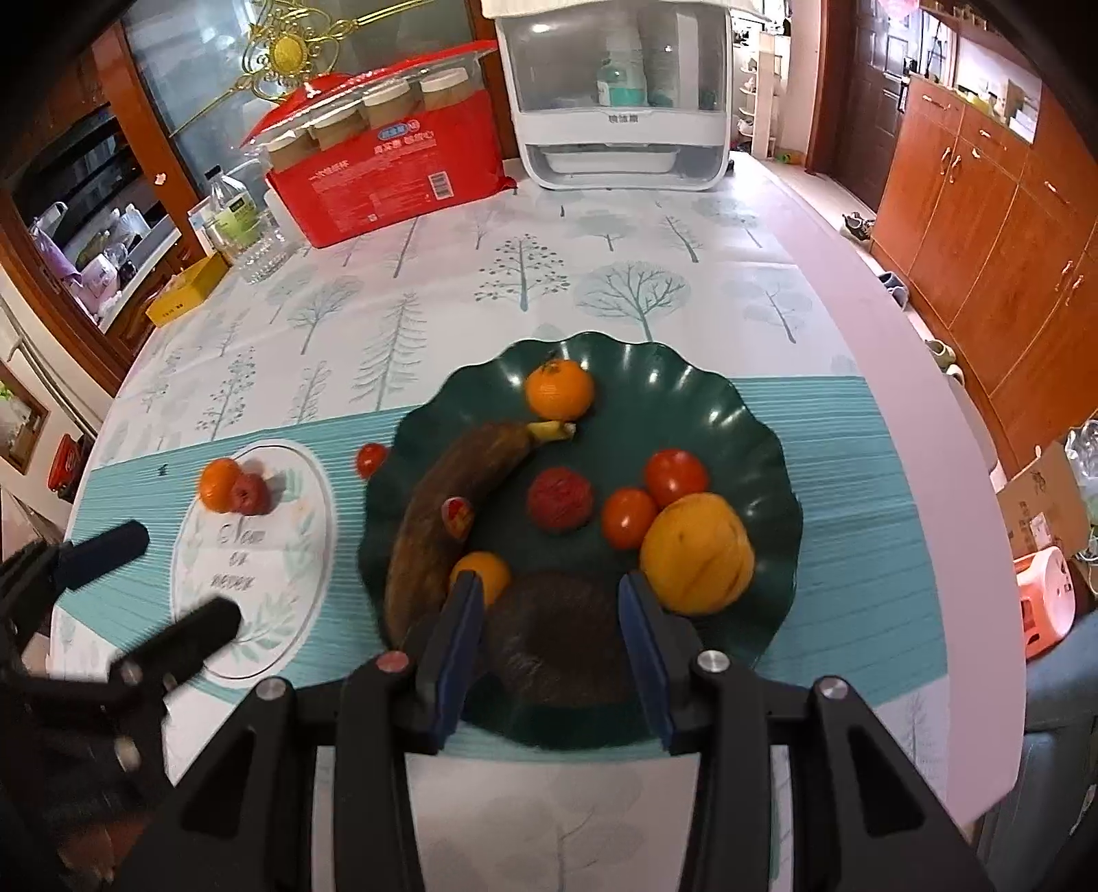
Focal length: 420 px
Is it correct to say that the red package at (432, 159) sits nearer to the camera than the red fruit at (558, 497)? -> No
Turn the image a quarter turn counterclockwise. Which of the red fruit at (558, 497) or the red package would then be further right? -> The red fruit
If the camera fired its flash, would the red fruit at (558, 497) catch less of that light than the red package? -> No
